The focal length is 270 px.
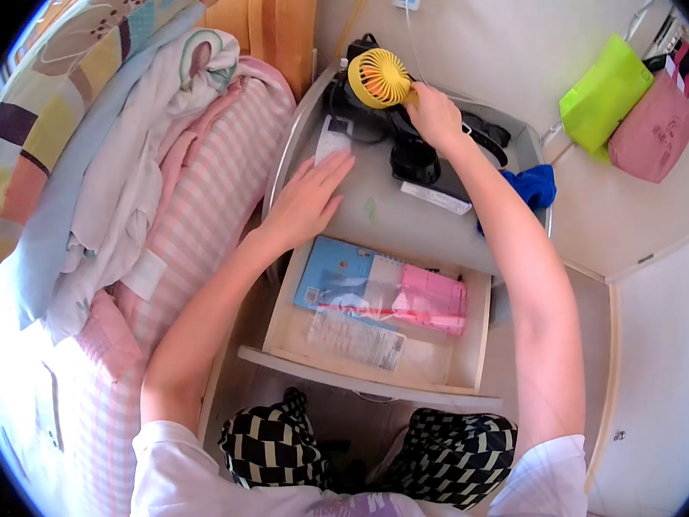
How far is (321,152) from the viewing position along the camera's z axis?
1.301 ft

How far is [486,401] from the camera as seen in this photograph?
1.170ft

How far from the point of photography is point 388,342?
542mm

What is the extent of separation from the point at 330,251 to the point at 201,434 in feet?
1.591

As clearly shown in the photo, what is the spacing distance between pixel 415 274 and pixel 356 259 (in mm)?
137

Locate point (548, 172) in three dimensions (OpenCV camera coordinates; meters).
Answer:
(0.388, -0.167, 0.378)

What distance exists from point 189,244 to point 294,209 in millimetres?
149

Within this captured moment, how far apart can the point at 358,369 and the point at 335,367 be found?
0.048 m

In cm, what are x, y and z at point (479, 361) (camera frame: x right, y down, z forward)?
(25.8, 19.9, 43.8)

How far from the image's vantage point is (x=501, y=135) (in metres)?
0.504

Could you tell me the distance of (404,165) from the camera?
0.378 meters

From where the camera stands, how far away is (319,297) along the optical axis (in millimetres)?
562

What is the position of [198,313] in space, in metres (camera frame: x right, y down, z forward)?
(-0.165, 0.061, 0.263)

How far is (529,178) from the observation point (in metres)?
0.394

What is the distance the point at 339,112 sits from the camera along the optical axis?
19.08 inches

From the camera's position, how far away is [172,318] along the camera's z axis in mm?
283
